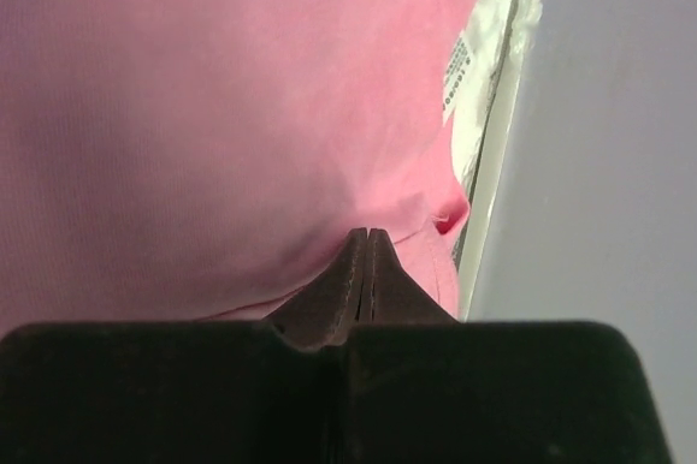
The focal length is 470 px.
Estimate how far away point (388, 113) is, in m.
0.140
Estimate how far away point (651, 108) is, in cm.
18.3
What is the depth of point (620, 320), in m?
0.218
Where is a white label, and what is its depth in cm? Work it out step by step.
Location: (461, 61)
Edge pixels: (443, 119), (467, 43)
Apparent size = sqrt((467 - 443)^2 + (119 - 43)^2) = 80 px
True size: about 2.8 cm
Distance = focal length * true size / apparent size = 470 * 2.8 / 80 = 16.4 cm
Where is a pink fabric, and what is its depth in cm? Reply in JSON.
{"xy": [223, 54], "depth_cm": 9.5}
